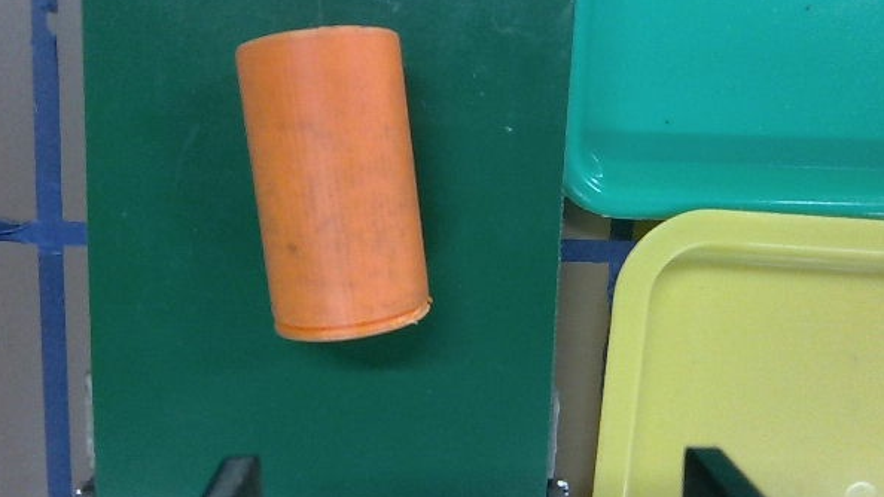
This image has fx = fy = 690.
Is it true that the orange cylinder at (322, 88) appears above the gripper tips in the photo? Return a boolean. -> true
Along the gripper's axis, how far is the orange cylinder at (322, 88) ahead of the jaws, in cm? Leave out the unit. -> 2.2
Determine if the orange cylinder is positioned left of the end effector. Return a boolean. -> true
